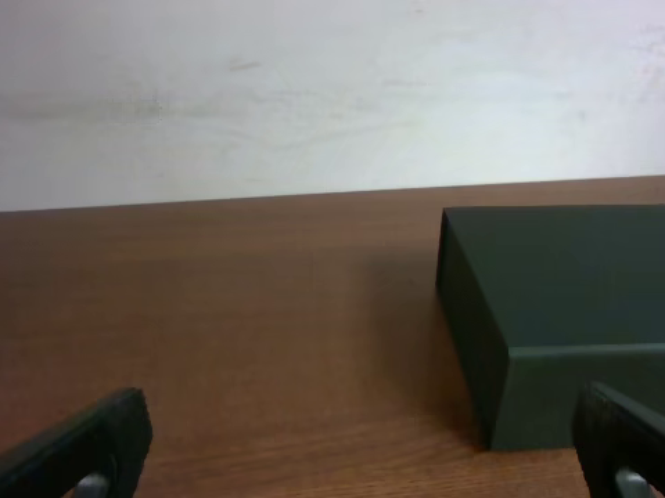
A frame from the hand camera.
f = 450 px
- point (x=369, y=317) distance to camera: 15 in
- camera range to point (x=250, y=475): 11 in
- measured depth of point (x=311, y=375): 13 in
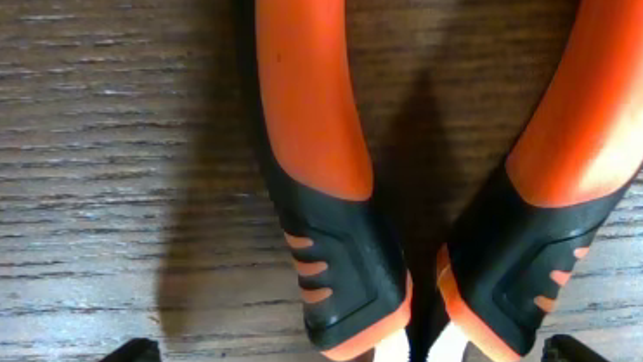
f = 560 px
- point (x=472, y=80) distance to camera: 3 in
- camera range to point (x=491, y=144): 3 in
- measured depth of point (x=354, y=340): 3 in
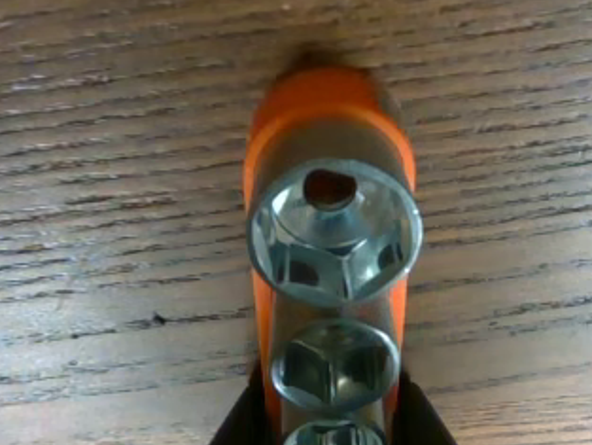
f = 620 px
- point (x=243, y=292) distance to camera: 3 in
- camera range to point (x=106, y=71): 3 in
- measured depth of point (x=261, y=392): 3 in
